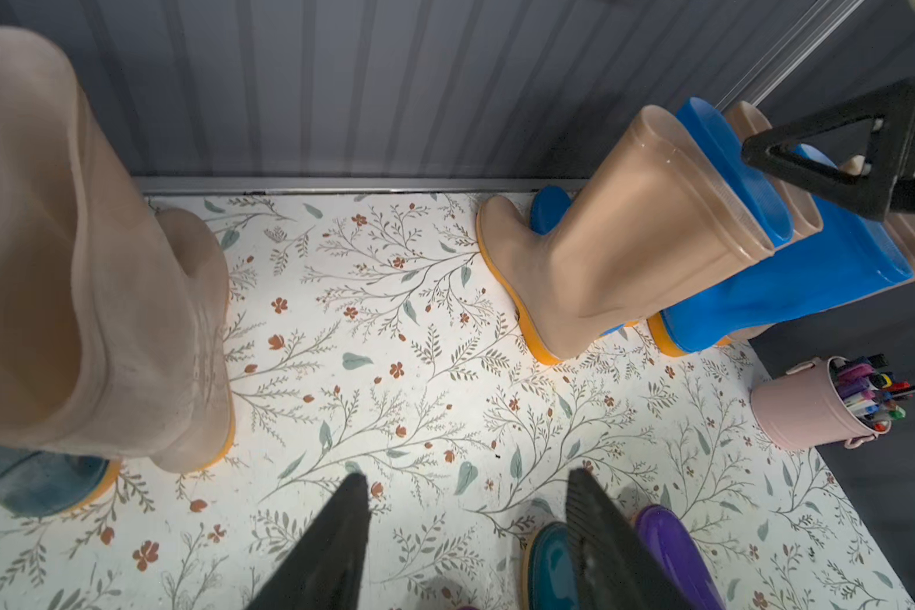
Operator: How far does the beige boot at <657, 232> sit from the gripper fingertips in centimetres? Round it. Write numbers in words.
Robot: thirty-three centimetres
